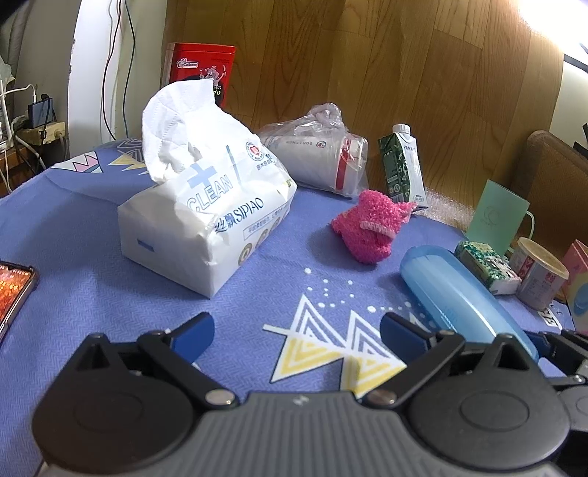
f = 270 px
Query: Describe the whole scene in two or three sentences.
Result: A table covered with a blue patterned cloth holds a white pack of wipes or tissues, a fuzzy pink item, a blue container lying down and several other small items. A brown wooden panel stands behind the table. The dark parts of a gripper with blue pads show along the bottom of the view.
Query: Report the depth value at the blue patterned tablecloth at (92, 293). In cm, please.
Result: 14.3cm
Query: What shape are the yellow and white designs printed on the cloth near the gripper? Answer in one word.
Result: Triangular
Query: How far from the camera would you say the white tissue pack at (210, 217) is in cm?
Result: 15.0cm
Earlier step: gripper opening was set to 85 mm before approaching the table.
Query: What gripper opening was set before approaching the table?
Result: The gripper opening was set to 85 mm.
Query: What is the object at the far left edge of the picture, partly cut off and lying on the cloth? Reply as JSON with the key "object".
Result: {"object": "dark-framed item with an orange patterned face"}
